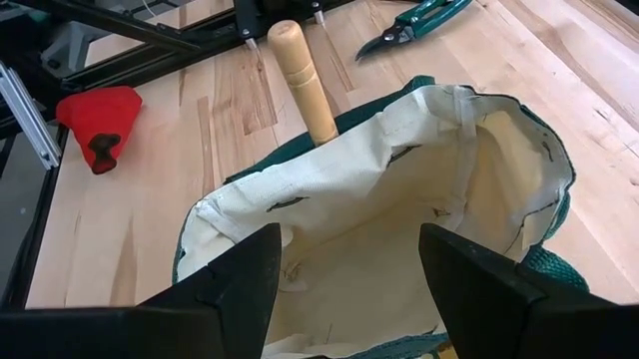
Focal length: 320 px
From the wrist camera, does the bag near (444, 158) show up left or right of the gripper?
From the hand's current position, the bag is to the right.

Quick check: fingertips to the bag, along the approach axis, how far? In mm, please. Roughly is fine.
Looking down the gripper's axis, the fingertips are behind the bag by 101 millimeters.

